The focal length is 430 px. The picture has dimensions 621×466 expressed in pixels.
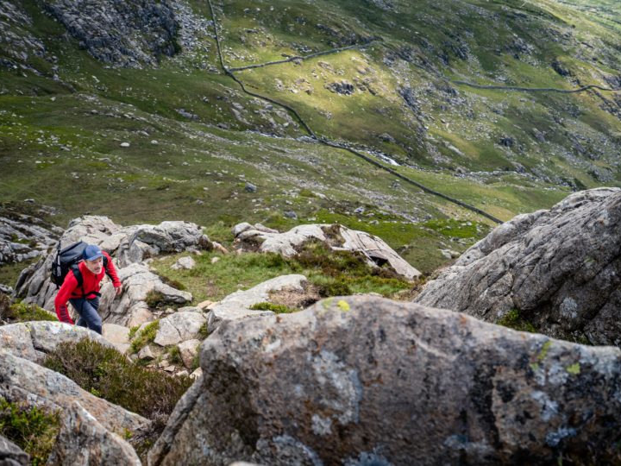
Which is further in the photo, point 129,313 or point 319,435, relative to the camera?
point 129,313

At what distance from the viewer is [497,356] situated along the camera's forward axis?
18.0 ft

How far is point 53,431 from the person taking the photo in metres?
7.75

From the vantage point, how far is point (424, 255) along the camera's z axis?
198ft

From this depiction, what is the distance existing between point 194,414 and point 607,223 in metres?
12.6

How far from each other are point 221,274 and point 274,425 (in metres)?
23.8

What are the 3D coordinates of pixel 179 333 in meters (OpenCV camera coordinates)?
(-5.53, 4.24, 17.98)

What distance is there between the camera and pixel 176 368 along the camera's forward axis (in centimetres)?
1559

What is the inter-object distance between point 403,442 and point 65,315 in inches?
517

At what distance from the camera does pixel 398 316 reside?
5845 millimetres

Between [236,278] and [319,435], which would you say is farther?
[236,278]

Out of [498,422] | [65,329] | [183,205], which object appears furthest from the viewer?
[183,205]

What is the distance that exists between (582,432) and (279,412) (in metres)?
3.64

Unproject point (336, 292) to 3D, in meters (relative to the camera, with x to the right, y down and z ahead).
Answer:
(1.48, 3.42, 25.11)

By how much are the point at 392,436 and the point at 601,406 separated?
250 cm

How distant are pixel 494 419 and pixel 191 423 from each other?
13.8ft

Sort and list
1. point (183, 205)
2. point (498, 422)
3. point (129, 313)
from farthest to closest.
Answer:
1. point (183, 205)
2. point (129, 313)
3. point (498, 422)

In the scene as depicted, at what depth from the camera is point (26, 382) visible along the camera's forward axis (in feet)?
27.8

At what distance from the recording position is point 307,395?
556cm

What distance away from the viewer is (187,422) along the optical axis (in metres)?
6.56

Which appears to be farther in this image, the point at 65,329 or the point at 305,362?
the point at 65,329

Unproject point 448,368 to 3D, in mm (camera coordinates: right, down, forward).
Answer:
(1705, 1684, 5469)

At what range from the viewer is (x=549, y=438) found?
5.27 metres
